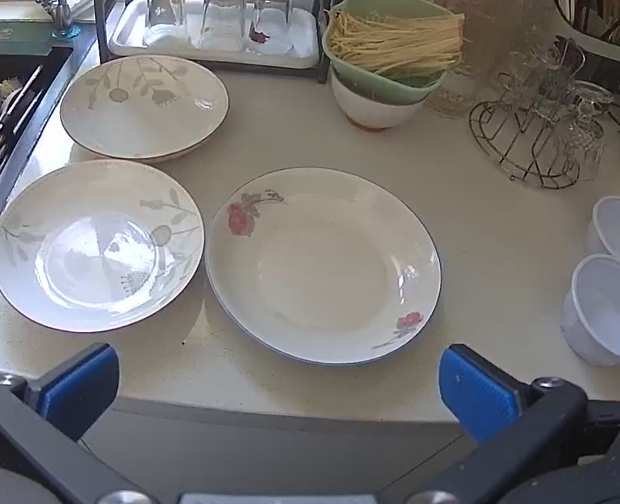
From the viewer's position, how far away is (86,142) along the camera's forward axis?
0.492 m

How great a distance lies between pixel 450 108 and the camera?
0.637 m

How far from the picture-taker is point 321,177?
496 mm

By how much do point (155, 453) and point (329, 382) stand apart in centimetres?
18.5

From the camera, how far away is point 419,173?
57.5cm

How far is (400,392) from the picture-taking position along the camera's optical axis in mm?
412

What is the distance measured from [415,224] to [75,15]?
0.572m

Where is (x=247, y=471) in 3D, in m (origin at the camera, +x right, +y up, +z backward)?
(-0.058, -0.215, -0.478)

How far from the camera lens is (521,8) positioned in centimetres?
63.6

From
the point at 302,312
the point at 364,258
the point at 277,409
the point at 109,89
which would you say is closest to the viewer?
the point at 277,409

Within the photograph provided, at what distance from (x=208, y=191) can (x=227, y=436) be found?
0.236 metres

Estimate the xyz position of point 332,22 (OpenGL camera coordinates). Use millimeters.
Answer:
(26, 249, -533)

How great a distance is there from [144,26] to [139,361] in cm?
49.4

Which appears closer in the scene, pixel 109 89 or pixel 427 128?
pixel 109 89

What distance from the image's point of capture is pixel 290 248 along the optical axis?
18.67 inches

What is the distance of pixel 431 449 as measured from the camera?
44.2 cm

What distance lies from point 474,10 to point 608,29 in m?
0.222

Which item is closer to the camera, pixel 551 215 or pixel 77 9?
pixel 551 215

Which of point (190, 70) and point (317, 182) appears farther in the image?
point (190, 70)

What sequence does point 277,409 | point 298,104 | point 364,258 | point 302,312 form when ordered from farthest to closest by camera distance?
1. point 298,104
2. point 364,258
3. point 302,312
4. point 277,409

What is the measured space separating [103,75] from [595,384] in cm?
62.7

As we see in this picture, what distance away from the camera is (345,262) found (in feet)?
1.560

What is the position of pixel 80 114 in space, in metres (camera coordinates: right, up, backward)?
(-0.250, 0.149, -0.522)
